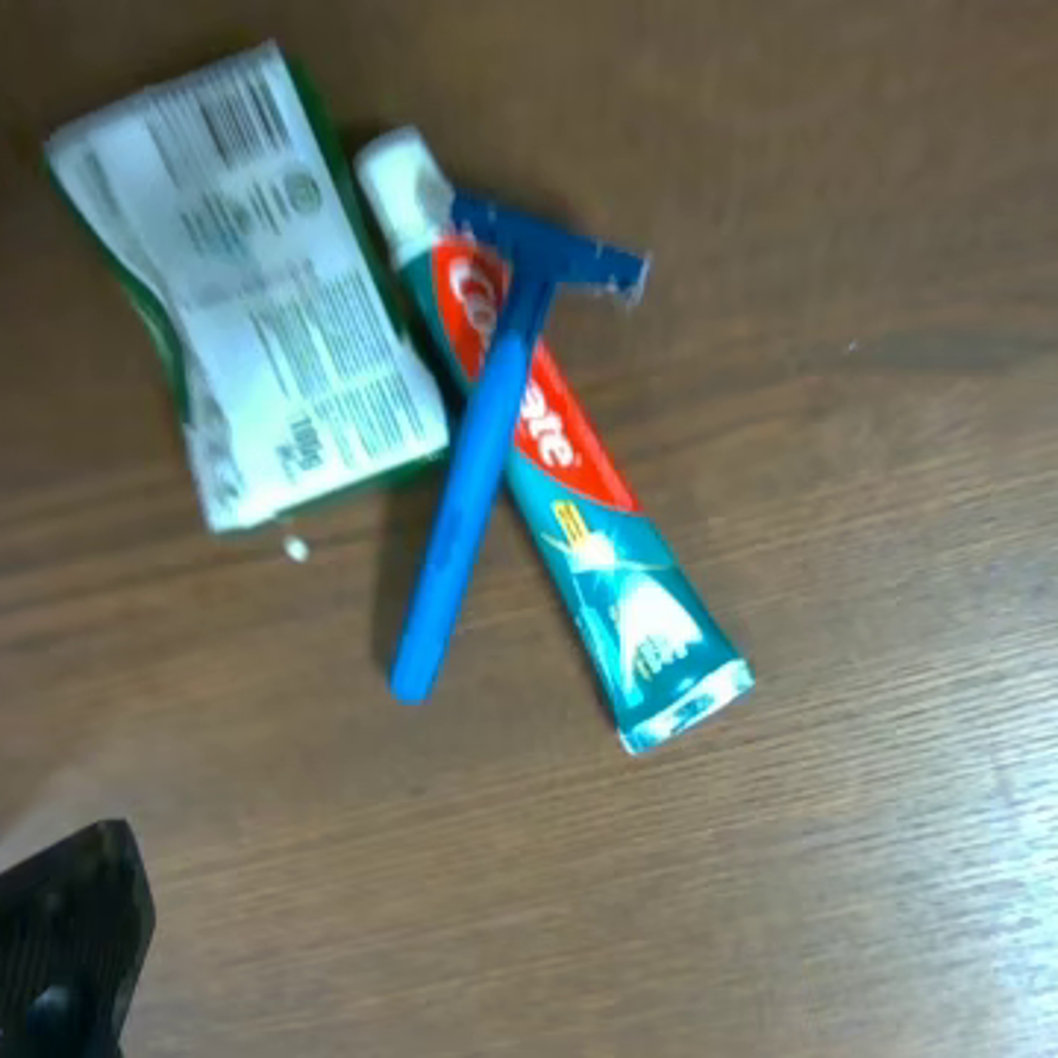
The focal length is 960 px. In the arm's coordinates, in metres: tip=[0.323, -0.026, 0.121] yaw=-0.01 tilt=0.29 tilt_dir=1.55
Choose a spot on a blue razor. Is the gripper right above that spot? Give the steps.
Blue razor: pixel (468, 459)
Going straight down, the gripper lands at: (607, 609)
Error right in the image ≈ -0.028 m
Error up in the image ≈ 0.035 m
Image right, in the arm's axes = (cos(yaw), sin(yaw)) = (cos(-0.01), sin(-0.01)) = (1.000, -0.010)
Image up, in the arm's axes = (-sin(yaw), cos(yaw)) = (0.010, 1.000)
Move = error right × image right + error up × image up = -0.028 × (1.000, -0.010) + 0.035 × (0.010, 1.000) = (-0.028, 0.035) m
New position = tip + move = (0.323, -0.026) + (-0.028, 0.035) = (0.295, 0.009) m
Length of the move = √((-0.028)² + 0.035²) = 0.045 m
Lined up (within 0.02 m)? 0.045 ≥ 0.02, so no
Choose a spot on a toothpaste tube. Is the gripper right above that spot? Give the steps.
Toothpaste tube: pixel (586, 515)
Going straight down, the gripper lands at: (607, 609)
Error right in the image ≈ -0.004 m
Error up in the image ≈ 0.021 m
Image right, in the arm's axes = (cos(yaw), sin(yaw)) = (cos(-0.01), sin(-0.01)) = (1.000, -0.010)
Image up, in the arm's axes = (-sin(yaw), cos(yaw)) = (0.010, 1.000)
Move = error right × image right + error up × image up = -0.004 × (1.000, -0.010) + 0.021 × (0.010, 1.000) = (-0.004, 0.021) m
New position = tip + move = (0.323, -0.026) + (-0.004, 0.021) = (0.319, -0.005) m
Length of the move = √((-0.004)² + 0.021²) = 0.021 m
Lined up (within 0.02 m)? 0.021 ≥ 0.02, so no
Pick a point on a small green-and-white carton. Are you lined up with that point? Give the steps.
Small green-and-white carton: pixel (245, 280)
Going straight down, the gripper lands at: (607, 609)
Error right in the image ≈ -0.073 m
Error up in the image ≈ 0.070 m
Image right, in the arm's axes = (cos(yaw), sin(yaw)) = (cos(-0.01), sin(-0.01)) = (1.000, -0.010)
Image up, in the arm's axes = (-sin(yaw), cos(yaw)) = (0.010, 1.000)
Move = error right × image right + error up × image up = -0.073 × (1.000, -0.010) + 0.070 × (0.010, 1.000) = (-0.072, 0.071) m
New position = tip + move = (0.323, -0.026) + (-0.072, 0.071) = (0.251, 0.045) m
Length of the move = √((-0.072)² + 0.071²) = 0.101 m
Lined up (within 0.02 m)? 0.101 ≥ 0.02, so no
